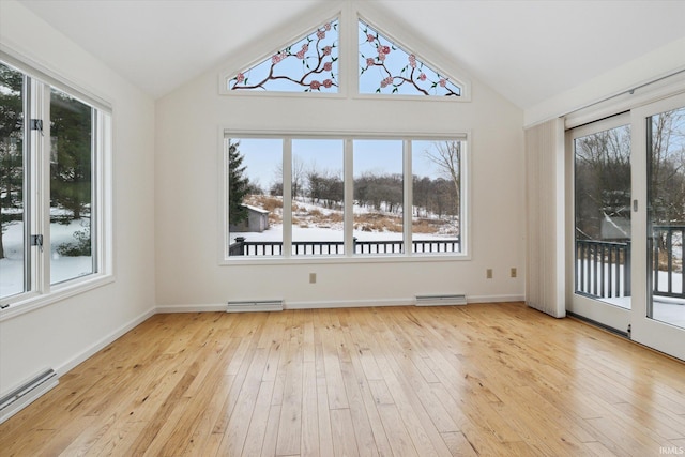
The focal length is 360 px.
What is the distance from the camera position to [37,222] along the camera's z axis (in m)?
2.46

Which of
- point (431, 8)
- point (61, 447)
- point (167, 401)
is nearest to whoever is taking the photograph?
point (61, 447)

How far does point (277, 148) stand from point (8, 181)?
2.62m

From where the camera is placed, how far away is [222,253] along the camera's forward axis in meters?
4.27

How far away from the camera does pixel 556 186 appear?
3996mm

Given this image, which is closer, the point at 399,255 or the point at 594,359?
the point at 594,359

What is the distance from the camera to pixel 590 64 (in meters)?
3.37

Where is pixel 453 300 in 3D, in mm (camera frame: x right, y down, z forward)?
(1378, 892, 4508)

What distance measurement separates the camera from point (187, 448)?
1735 mm

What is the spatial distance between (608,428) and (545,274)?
249 centimetres

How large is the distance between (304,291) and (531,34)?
11.7 feet

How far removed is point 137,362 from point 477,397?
2484 mm

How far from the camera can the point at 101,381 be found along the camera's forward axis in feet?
8.13

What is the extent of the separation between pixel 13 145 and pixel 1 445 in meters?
1.72

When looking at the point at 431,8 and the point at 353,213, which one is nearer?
the point at 431,8

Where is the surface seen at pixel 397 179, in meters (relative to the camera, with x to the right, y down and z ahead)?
(0.70, -0.63, 4.62)

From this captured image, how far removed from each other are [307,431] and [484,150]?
3.95 m

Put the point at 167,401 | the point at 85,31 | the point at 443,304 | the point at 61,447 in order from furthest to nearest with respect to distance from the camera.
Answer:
the point at 443,304 → the point at 85,31 → the point at 167,401 → the point at 61,447

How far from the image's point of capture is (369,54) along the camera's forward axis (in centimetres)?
449

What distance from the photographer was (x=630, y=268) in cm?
322

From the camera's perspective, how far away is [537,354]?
2.91 meters

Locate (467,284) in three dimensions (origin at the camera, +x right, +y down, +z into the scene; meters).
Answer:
(1.58, 0.71, 4.59)

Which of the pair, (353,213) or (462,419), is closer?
(462,419)
